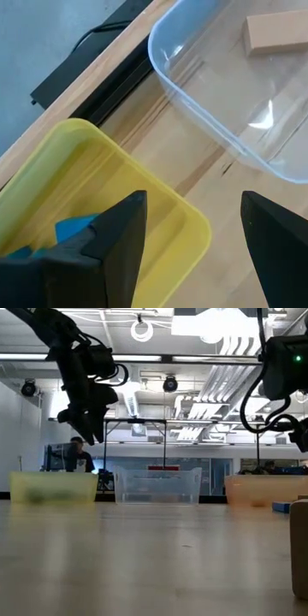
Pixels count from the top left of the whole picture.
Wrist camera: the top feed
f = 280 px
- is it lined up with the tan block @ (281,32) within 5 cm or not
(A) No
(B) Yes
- A
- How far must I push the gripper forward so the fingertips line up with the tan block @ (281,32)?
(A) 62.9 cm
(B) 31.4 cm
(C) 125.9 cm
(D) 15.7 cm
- D
